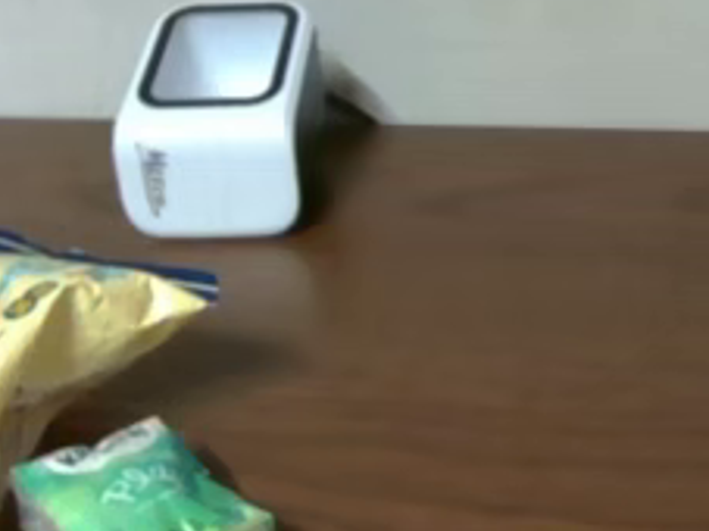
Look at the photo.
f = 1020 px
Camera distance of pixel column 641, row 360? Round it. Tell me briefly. 0.39 m.
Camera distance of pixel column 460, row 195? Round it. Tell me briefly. 0.55 m.
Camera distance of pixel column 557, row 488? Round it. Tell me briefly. 0.34 m.
